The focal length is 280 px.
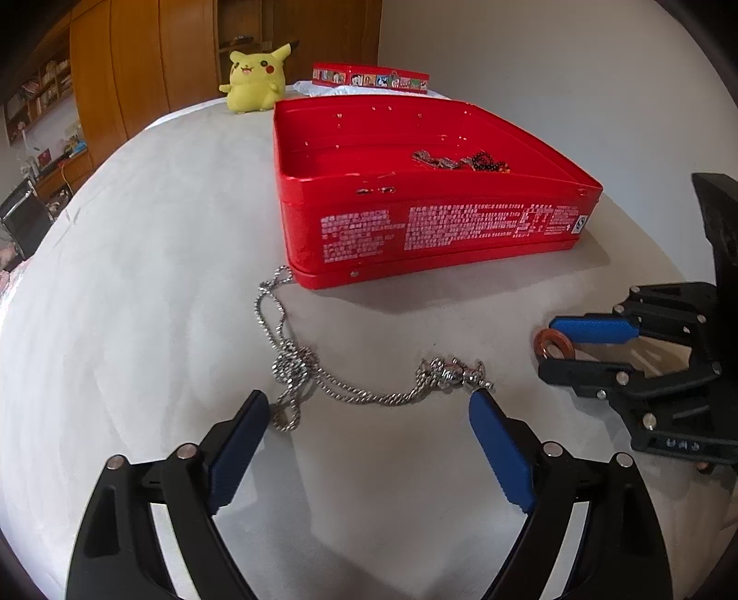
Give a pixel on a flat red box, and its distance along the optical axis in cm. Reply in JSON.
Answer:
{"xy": [369, 78], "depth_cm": 47.6}

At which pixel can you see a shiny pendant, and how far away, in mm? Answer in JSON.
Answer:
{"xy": [455, 371], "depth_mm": 126}

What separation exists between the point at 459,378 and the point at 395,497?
0.06 metres

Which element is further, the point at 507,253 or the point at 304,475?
the point at 507,253

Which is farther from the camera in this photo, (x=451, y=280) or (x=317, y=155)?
(x=317, y=155)

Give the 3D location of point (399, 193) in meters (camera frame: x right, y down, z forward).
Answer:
(0.014, -0.055, 0.121)

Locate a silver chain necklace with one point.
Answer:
(295, 364)

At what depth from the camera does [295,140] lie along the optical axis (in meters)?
0.27

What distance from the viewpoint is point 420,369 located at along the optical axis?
12.7 cm

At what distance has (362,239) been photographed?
0.14m

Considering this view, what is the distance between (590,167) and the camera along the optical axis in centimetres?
71.8

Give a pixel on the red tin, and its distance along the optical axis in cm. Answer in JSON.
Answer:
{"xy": [438, 230], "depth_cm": 14.6}

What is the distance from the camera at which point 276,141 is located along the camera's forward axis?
0.462 ft

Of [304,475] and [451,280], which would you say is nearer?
[304,475]

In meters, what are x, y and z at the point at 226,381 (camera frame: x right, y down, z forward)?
(-0.066, 0.032, 0.117)

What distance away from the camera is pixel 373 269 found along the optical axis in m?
0.15

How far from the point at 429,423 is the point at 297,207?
0.360 feet

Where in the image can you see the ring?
[554,339]

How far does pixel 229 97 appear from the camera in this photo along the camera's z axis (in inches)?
15.83

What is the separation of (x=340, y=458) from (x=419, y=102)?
14.23 inches

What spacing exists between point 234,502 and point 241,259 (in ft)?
0.46

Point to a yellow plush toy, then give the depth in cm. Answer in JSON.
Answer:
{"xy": [253, 83], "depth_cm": 37.9}

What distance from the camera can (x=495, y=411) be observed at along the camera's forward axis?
0.295 ft
